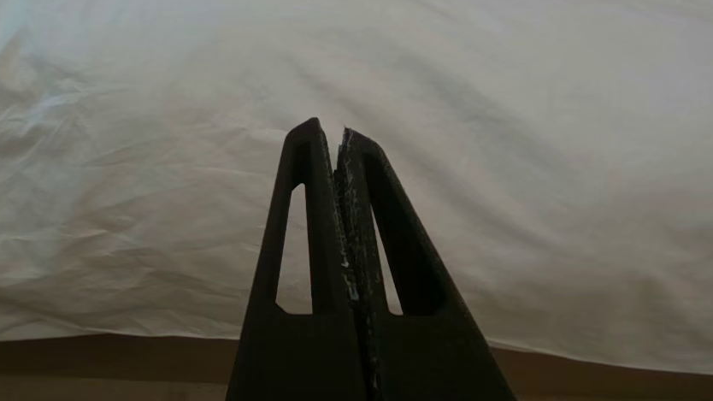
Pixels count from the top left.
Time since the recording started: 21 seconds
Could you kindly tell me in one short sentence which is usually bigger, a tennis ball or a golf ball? A tennis ball is bigger than a golf ball.
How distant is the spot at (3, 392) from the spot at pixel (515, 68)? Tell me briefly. About 78.7 cm.
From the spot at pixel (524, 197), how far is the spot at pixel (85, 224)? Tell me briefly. Roughly 30.6 cm in a straight line.
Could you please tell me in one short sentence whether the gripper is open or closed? The gripper looks closed, with its two fingers together.
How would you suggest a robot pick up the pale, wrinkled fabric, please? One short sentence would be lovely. Please pinch a raised fold or a free edge gently and lift it slowly so that it doesn't snag.
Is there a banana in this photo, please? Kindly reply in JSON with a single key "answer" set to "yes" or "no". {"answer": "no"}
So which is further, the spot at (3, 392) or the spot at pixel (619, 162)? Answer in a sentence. The spot at (3, 392) is deeper.
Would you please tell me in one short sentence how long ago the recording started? The recording started 21 seconds ago.
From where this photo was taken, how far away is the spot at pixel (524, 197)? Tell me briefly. About 39.3 cm.
